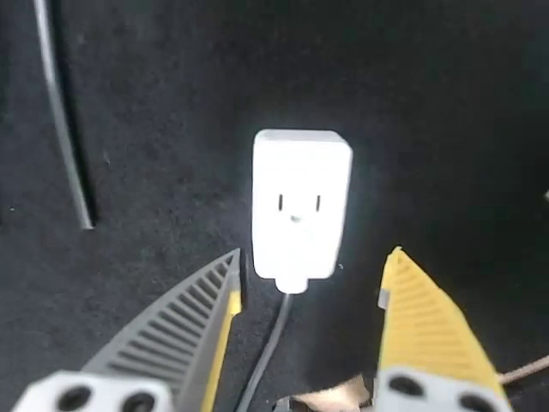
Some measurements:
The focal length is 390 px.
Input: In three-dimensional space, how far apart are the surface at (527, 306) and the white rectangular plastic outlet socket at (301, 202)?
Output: Just about 11.8 cm.
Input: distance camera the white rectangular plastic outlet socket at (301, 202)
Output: Approximately 11.8 cm.
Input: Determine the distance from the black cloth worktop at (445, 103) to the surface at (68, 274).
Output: That's roughly 15.5 cm.
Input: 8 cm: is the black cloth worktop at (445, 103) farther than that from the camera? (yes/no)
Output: yes
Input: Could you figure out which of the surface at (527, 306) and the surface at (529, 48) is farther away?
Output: That's the surface at (527, 306).
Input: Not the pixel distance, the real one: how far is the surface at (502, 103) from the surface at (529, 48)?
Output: I'd say 1.7 cm.
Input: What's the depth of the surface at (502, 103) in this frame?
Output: Roughly 12.7 cm.
